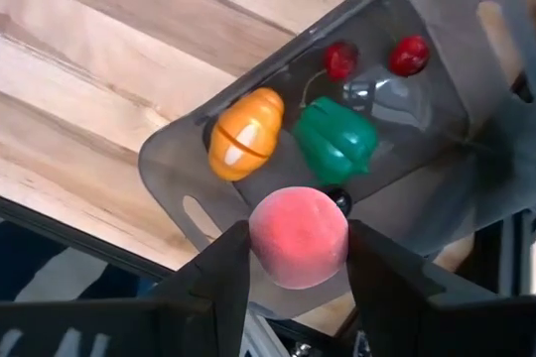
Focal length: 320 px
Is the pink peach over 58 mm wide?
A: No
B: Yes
A: No

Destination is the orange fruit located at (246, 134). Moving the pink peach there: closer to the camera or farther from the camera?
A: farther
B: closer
A: farther

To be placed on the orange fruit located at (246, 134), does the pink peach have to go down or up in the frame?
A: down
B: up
B: up

